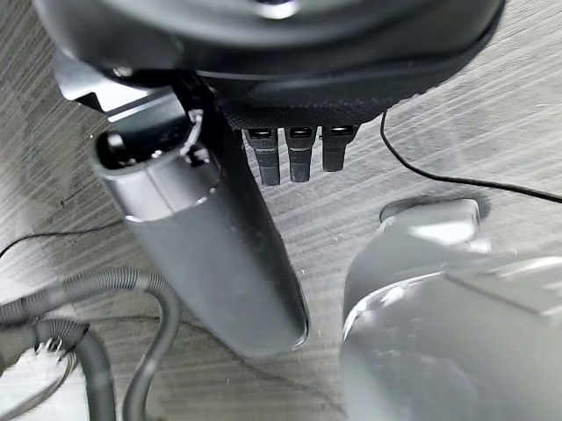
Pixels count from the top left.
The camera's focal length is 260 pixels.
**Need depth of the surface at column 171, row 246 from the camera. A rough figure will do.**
approx. 6 centimetres

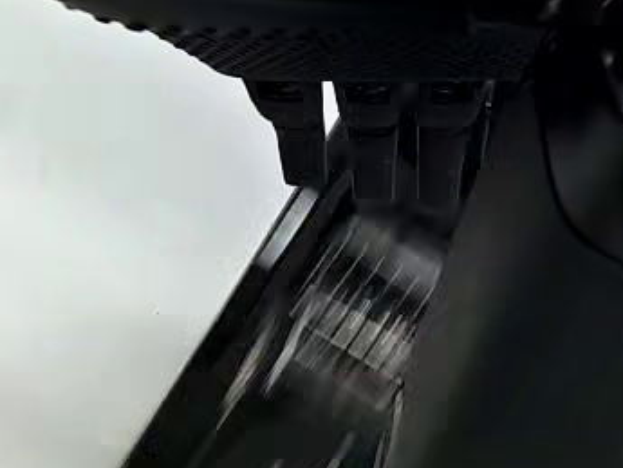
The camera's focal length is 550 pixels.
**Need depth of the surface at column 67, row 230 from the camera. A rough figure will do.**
approx. 56 centimetres

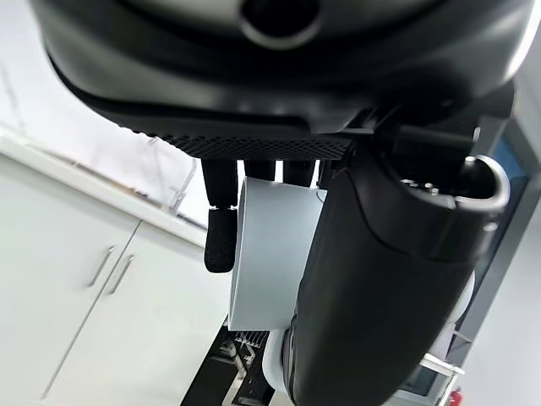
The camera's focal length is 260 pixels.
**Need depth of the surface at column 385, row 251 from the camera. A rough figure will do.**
approx. 7 centimetres

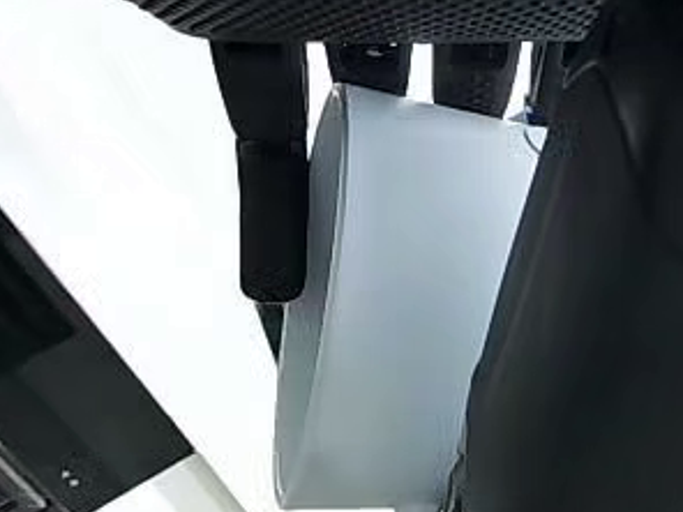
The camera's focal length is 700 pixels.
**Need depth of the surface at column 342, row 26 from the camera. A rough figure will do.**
approx. 9 centimetres

